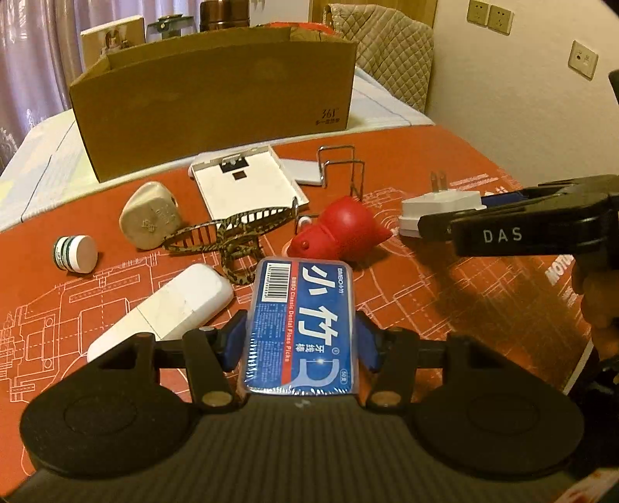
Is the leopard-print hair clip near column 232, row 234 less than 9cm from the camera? nope
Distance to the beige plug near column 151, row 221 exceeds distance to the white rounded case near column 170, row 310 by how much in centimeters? approx. 3.8cm
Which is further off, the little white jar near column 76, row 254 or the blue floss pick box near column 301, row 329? the little white jar
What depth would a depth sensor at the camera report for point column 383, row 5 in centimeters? approx. 62.1cm
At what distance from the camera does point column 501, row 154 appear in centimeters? approx. 73.3cm
